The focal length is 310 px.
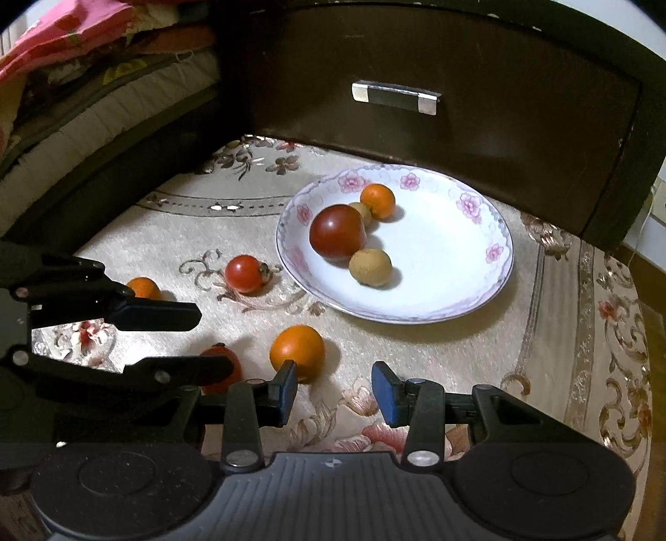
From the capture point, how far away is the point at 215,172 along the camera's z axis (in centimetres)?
34.9

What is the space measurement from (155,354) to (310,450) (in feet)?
0.42

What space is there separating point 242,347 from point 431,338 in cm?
12.5

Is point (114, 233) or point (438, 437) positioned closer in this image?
point (438, 437)

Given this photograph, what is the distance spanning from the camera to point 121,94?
9.70 inches

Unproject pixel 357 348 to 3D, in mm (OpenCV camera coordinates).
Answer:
(14, 35, 194)

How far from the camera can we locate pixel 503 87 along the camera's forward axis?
0.19 metres

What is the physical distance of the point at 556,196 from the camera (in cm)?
23.2

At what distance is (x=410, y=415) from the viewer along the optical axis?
3.76 inches

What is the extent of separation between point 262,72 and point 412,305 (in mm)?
340

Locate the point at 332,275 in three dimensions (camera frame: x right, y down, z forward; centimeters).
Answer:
(-0.1, -1.3, 22.3)

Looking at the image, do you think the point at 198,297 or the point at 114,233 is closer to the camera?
the point at 198,297

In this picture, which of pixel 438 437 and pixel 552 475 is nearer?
pixel 552 475

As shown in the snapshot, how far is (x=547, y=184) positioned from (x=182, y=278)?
0.34m

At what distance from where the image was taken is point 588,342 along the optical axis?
0.18 metres

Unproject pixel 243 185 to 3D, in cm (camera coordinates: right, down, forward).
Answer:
(-10.3, -12.2, 32.5)

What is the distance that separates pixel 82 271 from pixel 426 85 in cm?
30.9

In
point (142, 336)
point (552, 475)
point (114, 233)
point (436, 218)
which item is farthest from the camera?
point (114, 233)

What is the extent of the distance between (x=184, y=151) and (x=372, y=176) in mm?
277

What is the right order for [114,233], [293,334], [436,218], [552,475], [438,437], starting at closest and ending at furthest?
1. [552,475]
2. [438,437]
3. [293,334]
4. [436,218]
5. [114,233]

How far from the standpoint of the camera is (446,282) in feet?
0.70

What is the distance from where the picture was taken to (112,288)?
0.13 m

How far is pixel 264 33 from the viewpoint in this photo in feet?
0.86
